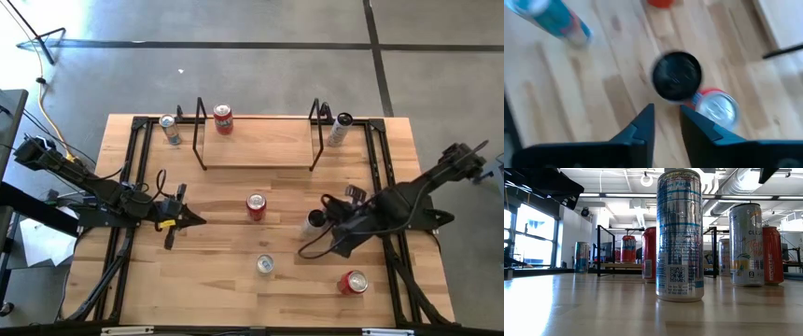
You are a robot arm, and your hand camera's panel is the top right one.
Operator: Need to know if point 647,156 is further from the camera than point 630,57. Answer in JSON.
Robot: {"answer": false}
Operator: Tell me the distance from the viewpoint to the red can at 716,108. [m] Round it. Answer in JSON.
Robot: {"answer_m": 0.19}
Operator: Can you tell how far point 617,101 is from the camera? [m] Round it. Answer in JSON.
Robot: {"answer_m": 0.31}
